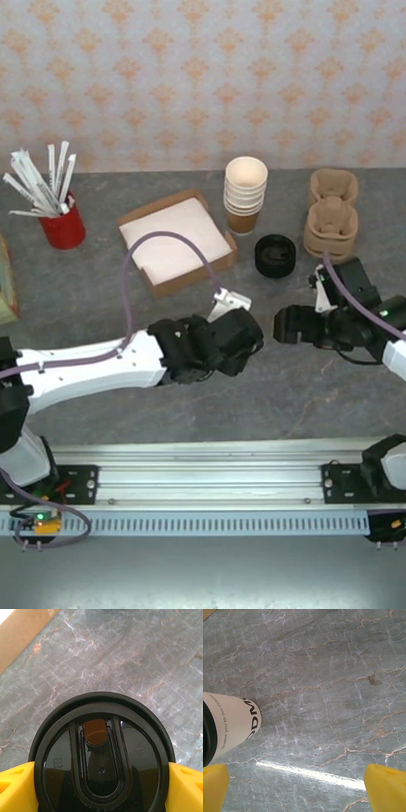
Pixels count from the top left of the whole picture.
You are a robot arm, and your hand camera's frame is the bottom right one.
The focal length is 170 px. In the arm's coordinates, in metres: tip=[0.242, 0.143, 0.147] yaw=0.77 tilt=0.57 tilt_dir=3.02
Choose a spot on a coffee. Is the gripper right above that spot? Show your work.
Coffee: at (222, 725)
Spot straight below the gripper: (333, 734)
Error right in the picture ≈ -0.091 m
Error up in the picture ≈ 0.018 m
Picture right, in the arm's axes = (cos(yaw), sin(yaw)) = (cos(0.77), sin(0.77)) = (0.718, 0.696)
Picture up, in the arm's axes = (-sin(yaw), cos(yaw)) = (-0.696, 0.718)
Move = error right · picture right + error up · picture up = -0.091 · (0.718, 0.696) + 0.018 · (-0.696, 0.718) = (-0.078, -0.050) m
Target = tip + move = (0.242, 0.143) + (-0.078, -0.050) = (0.164, 0.093) m
Distance to move = √((-0.078)² + (-0.050)²) = 0.093 m
Lined up (within 0.02 m)? 0.093 ≥ 0.02, so no
